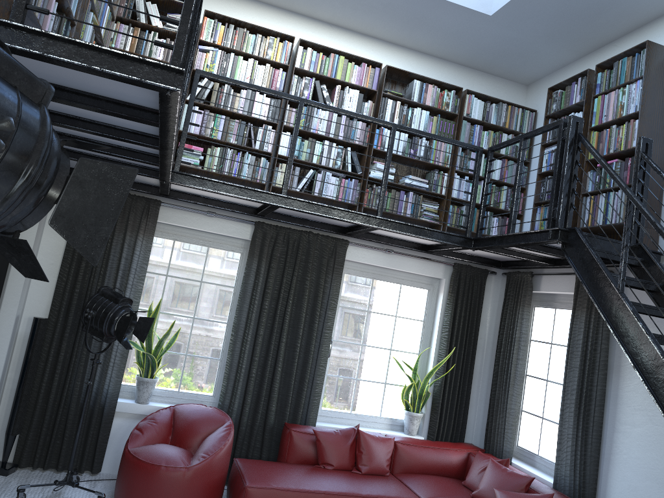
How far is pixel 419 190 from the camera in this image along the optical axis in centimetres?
569

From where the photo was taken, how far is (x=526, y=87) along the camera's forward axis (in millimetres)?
6475

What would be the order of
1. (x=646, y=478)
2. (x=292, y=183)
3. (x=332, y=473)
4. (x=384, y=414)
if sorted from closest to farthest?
(x=646, y=478) → (x=332, y=473) → (x=292, y=183) → (x=384, y=414)

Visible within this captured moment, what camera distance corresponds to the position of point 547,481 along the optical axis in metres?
4.83

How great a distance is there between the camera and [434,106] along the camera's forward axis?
19.1ft

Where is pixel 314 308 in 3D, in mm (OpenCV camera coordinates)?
(-168, 784, 5429)

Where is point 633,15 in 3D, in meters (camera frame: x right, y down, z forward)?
(2.51, -1.76, 4.80)

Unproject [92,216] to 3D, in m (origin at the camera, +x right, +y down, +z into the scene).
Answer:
(-0.45, -0.02, 1.09)

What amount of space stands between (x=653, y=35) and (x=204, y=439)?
4967mm

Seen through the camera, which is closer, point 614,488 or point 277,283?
point 614,488

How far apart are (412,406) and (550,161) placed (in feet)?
8.98

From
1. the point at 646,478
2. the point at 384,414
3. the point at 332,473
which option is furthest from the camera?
the point at 384,414

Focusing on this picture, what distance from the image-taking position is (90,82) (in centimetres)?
256

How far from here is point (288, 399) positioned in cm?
528

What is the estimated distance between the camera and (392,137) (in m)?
4.92

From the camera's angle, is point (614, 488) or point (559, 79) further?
point (559, 79)

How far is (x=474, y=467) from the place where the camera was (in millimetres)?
5053

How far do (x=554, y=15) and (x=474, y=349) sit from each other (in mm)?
3248

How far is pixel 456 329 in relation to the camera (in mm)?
5872

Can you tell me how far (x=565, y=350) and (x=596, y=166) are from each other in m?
1.67

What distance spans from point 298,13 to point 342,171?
66.6 inches

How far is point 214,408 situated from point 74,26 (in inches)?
125

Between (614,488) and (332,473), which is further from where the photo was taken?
(332,473)
